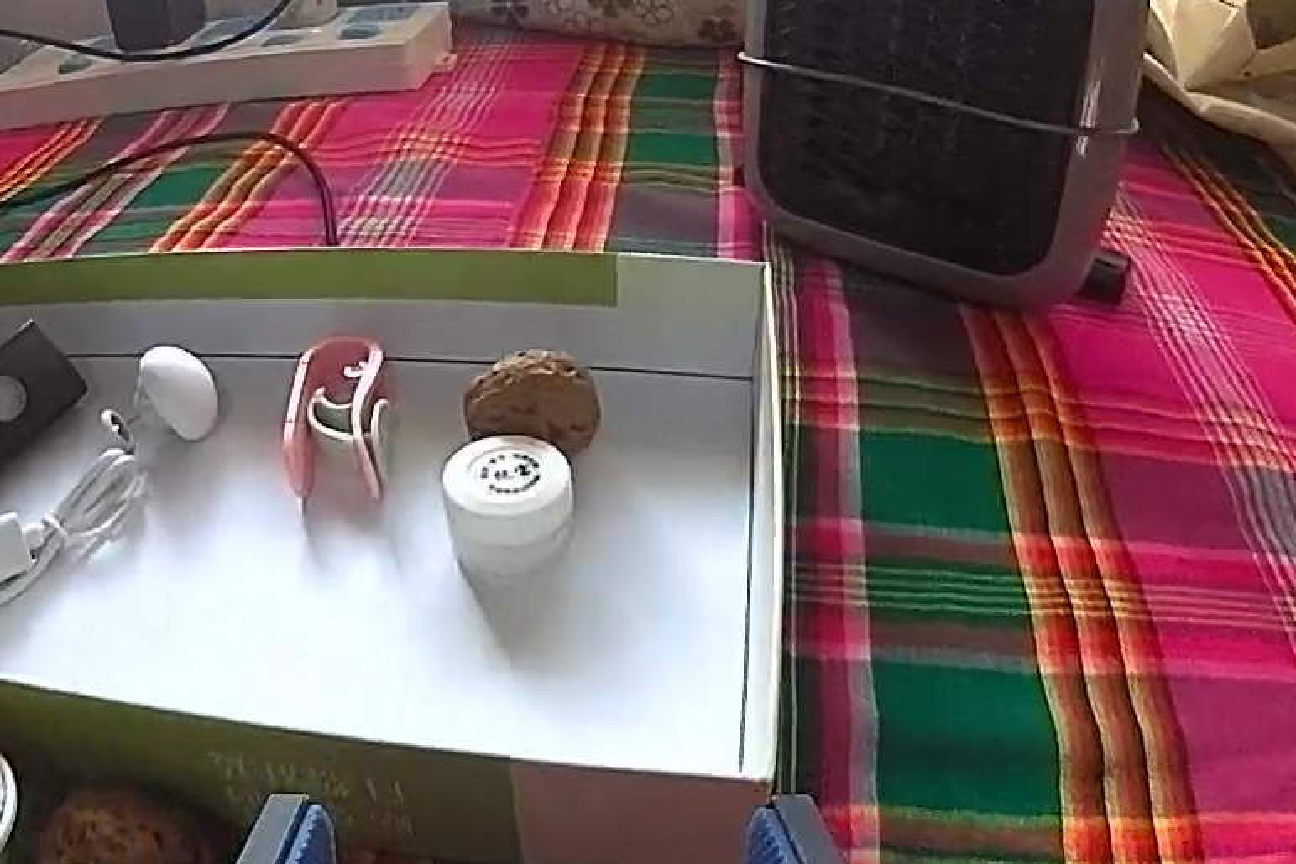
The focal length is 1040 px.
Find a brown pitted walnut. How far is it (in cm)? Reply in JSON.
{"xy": [533, 395], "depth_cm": 22.1}
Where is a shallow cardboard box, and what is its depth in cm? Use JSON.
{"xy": [580, 720], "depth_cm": 19.1}
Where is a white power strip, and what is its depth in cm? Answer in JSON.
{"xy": [373, 46], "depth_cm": 42.9}
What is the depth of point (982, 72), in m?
0.237
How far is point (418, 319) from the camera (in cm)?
26.4
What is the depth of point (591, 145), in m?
0.386
